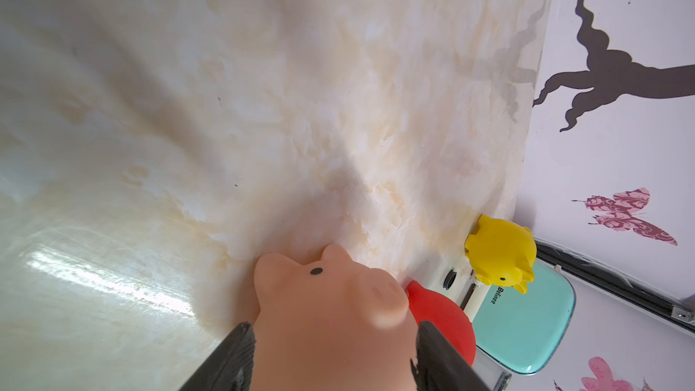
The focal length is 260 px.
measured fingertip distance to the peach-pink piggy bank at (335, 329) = 1 inch
